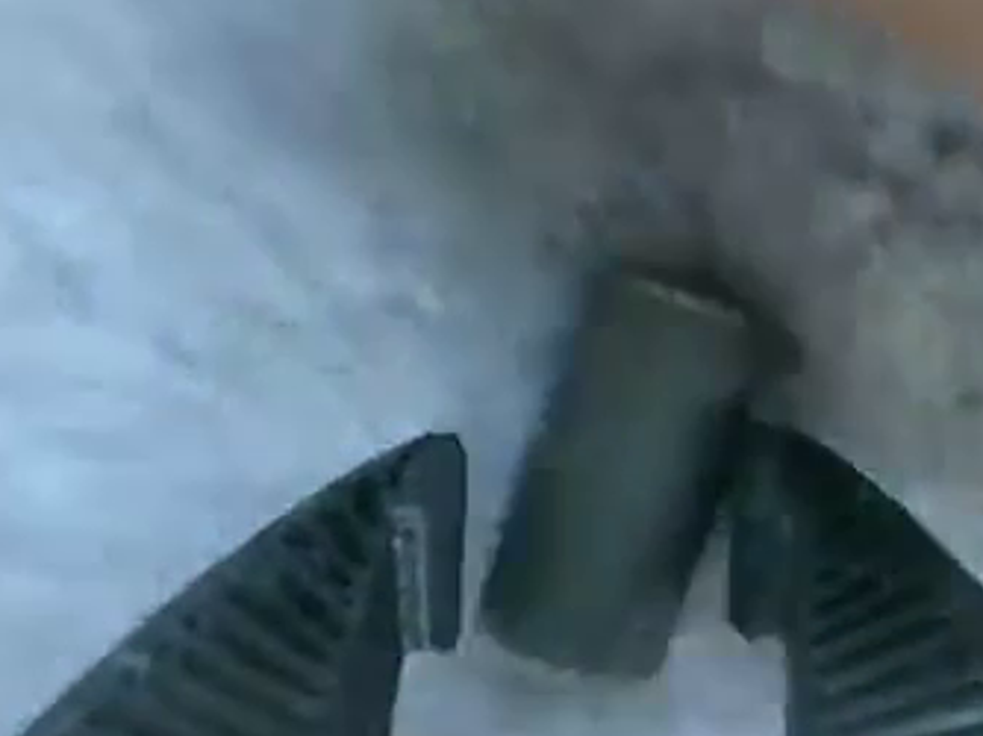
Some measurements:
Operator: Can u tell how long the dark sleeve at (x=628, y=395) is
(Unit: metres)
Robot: I'd put the dark sleeve at (x=628, y=395) at 0.038 m.
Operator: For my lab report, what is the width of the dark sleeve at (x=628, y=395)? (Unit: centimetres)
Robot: I'd estimate 1.9 cm.
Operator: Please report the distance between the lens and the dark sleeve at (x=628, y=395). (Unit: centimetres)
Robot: The camera is 12.5 cm from the dark sleeve at (x=628, y=395).
